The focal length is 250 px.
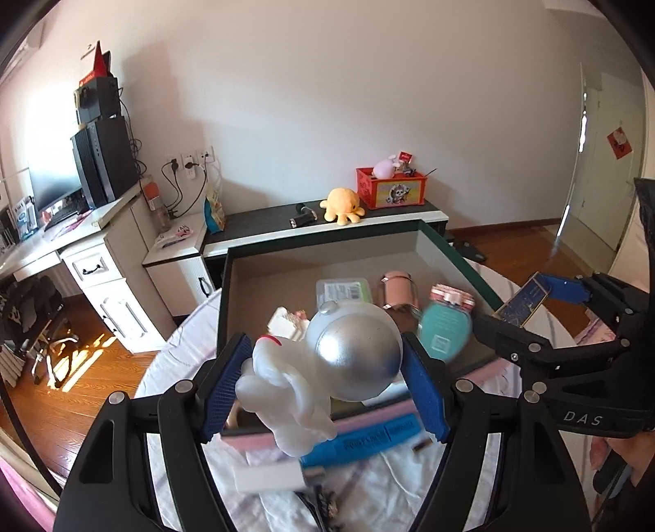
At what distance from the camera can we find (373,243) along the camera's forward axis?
1.164 ft

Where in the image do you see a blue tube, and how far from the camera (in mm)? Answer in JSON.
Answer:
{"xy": [369, 442], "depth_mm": 164}

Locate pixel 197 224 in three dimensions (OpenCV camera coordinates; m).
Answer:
(-0.587, -0.215, 1.086)

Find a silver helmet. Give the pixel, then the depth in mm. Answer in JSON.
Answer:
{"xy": [324, 368], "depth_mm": 90}

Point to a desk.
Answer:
(62,237)

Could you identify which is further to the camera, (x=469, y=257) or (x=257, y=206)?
(x=469, y=257)

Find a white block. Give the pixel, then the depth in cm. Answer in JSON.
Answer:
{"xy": [266, 477], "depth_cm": 12.6}

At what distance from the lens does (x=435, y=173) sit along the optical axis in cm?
139.2

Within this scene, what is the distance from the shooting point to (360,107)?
1088mm

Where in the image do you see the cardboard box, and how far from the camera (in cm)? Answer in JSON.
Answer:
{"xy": [270, 278], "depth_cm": 33.7}

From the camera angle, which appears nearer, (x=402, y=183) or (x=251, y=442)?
(x=251, y=442)

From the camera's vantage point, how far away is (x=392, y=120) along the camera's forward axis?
1.153 meters

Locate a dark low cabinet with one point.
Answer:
(369, 221)

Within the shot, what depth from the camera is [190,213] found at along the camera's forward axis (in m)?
1.186

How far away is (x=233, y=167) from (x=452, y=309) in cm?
120.6

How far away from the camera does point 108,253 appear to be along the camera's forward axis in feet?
2.217

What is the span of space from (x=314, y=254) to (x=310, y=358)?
258 mm

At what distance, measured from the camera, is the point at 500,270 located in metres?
1.399

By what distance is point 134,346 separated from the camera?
0.979 m

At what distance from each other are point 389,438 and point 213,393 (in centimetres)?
16.3

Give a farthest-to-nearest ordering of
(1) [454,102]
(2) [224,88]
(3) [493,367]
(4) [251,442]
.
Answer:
1. (1) [454,102]
2. (2) [224,88]
3. (3) [493,367]
4. (4) [251,442]

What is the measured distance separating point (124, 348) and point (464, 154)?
237.7cm

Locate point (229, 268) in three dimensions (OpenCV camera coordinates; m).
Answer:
(-0.112, -0.001, 0.293)
